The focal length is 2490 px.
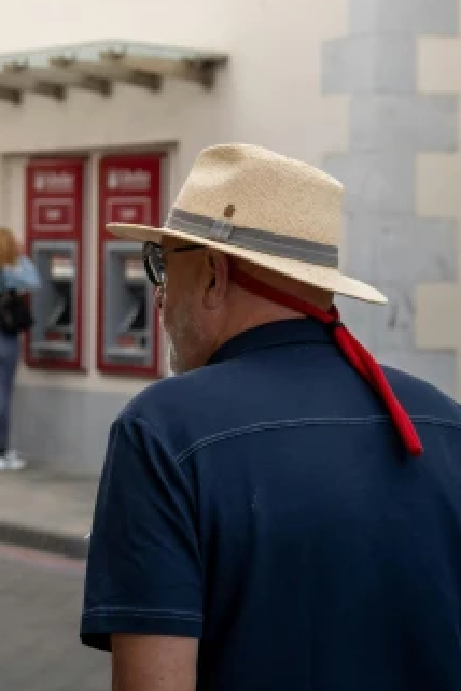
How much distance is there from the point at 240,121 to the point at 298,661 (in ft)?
44.7

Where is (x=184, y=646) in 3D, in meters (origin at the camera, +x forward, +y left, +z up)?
(2.73, 0.05, -0.33)

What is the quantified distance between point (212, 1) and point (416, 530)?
13866 millimetres

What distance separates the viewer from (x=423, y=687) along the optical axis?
9.33 ft

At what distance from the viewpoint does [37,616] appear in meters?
11.7

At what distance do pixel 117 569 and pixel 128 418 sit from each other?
167mm

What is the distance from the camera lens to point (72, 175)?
1810 centimetres

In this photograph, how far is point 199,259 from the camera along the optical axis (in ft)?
9.72

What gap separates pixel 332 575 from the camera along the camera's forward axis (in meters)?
2.78

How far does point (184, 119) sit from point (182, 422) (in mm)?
14133

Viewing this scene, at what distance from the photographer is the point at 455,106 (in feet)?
50.6

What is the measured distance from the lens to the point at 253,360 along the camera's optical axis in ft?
9.39

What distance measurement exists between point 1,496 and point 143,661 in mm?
13452

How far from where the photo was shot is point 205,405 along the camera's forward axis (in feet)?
9.11

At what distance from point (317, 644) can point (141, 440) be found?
11.8 inches

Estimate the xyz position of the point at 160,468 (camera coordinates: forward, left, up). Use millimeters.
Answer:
(2730, 76, -134)

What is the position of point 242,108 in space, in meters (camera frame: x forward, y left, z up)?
(16.27, -0.08, 1.55)

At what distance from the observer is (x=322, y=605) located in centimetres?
278
